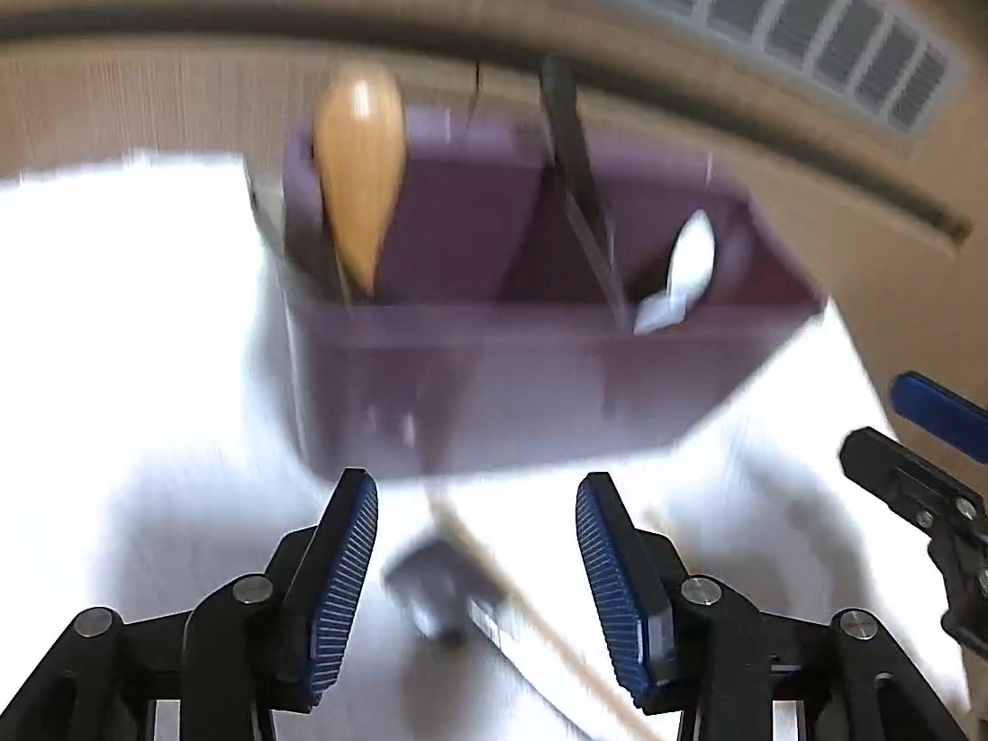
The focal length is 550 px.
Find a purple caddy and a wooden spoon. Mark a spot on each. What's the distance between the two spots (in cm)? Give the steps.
Purple caddy: pixel (515, 395), depth ≈ 16.0 cm
Wooden spoon: pixel (358, 179), depth ≈ 14.3 cm
Gap across the image ≈ 7.3 cm
Depth gap = 16.0 - 14.3 = 1.7 cm
Distance = sqrt(gap across the image^2 + depth gap^2) = sqrt(7.3^2 + 1.7^2) = 7.5 cm
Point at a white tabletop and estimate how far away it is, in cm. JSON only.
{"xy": [21, 449], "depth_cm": 16.7}
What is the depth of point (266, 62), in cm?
22.5
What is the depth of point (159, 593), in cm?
15.7
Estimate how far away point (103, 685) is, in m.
0.050
